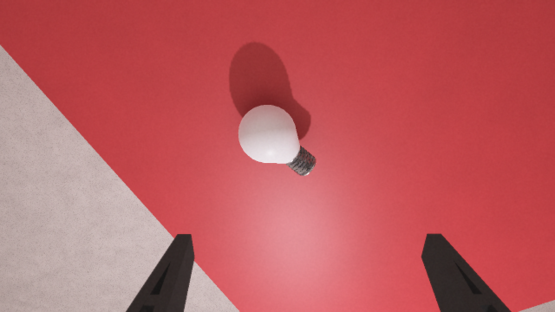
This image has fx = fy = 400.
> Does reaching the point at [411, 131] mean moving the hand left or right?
right
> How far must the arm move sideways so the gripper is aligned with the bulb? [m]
left: 0.013
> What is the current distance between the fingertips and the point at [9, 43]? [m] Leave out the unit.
0.365
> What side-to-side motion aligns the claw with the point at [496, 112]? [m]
right: 0.228
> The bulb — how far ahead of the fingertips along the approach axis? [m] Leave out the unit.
0.225
